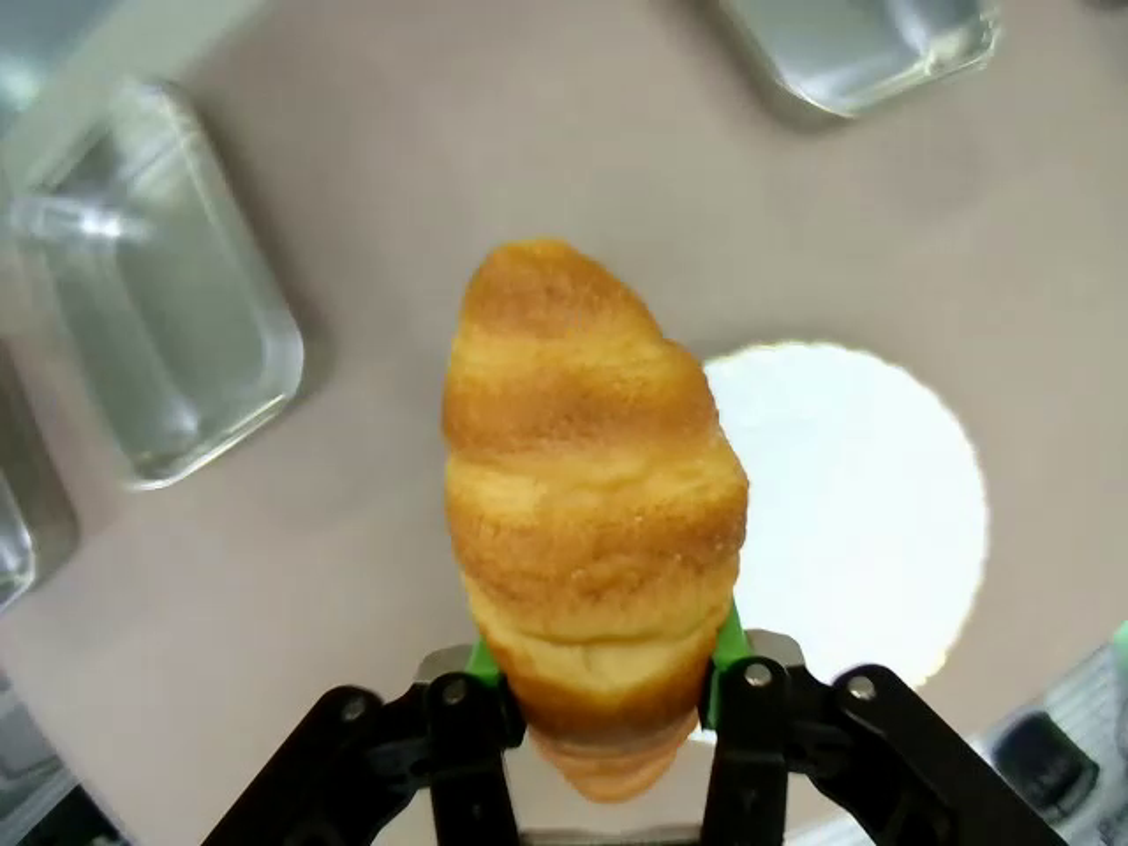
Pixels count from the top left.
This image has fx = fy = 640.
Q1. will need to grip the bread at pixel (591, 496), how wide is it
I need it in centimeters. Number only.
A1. 5.3

